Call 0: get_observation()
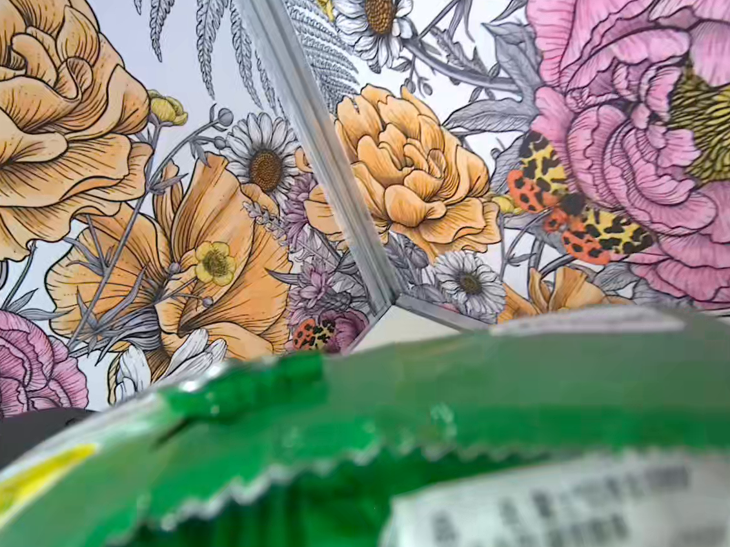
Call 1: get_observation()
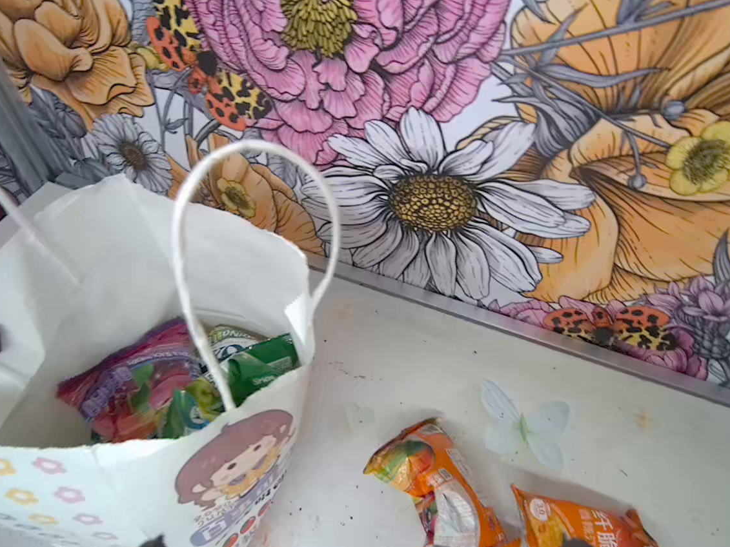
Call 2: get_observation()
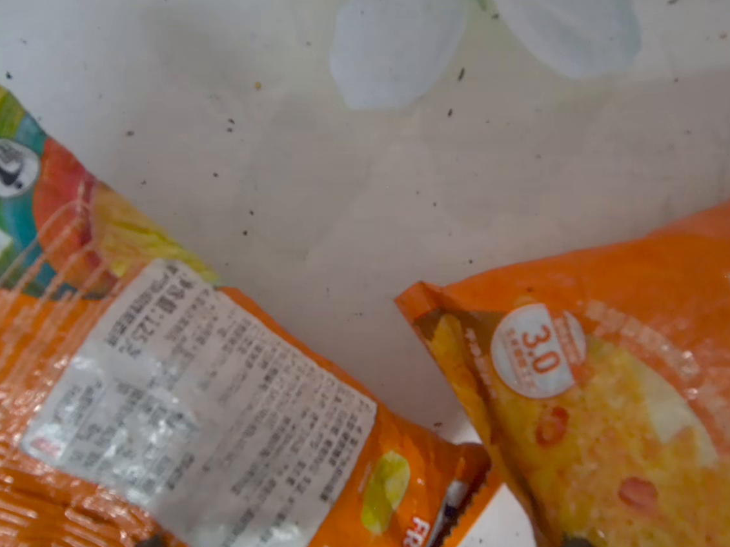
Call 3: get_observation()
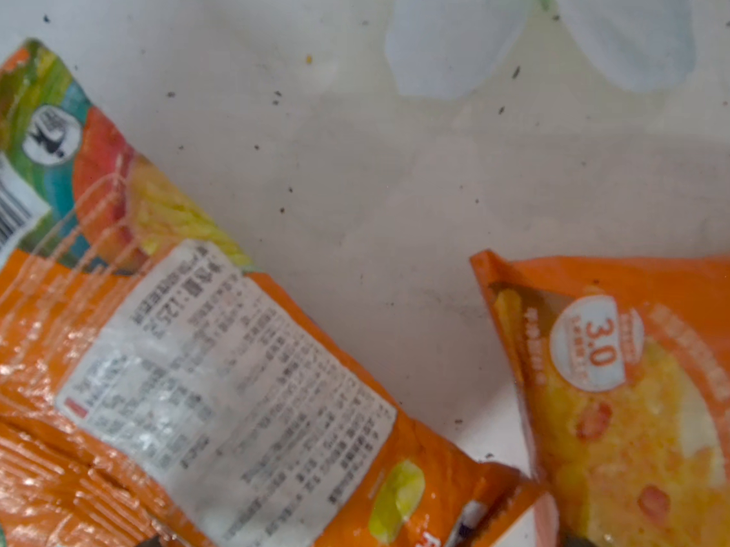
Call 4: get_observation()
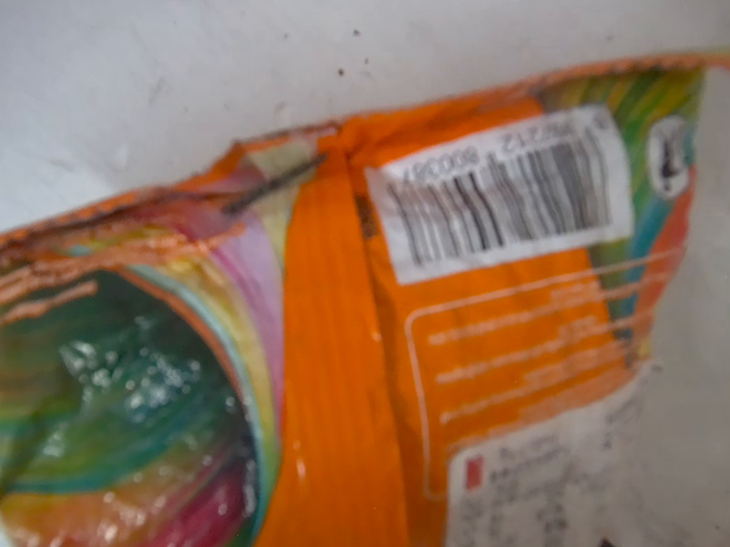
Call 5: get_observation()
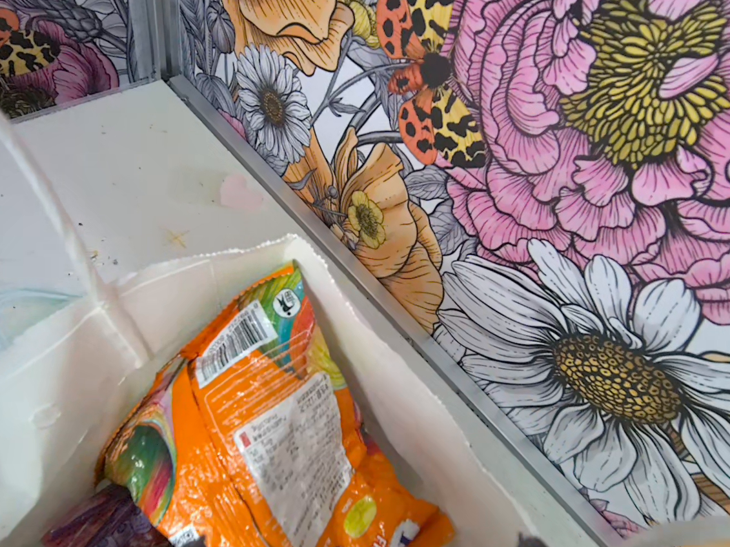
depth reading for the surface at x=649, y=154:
29.1 centimetres
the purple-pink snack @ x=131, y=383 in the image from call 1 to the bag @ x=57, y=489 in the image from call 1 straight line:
11.4 centimetres
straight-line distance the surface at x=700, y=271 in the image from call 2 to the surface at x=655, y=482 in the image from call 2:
4.3 centimetres
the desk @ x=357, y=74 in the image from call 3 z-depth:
13.0 centimetres
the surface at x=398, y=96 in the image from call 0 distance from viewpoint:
53.5 centimetres
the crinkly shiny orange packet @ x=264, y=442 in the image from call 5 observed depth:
15.8 centimetres
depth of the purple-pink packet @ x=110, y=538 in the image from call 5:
17.5 centimetres
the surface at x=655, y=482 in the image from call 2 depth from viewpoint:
8.9 centimetres
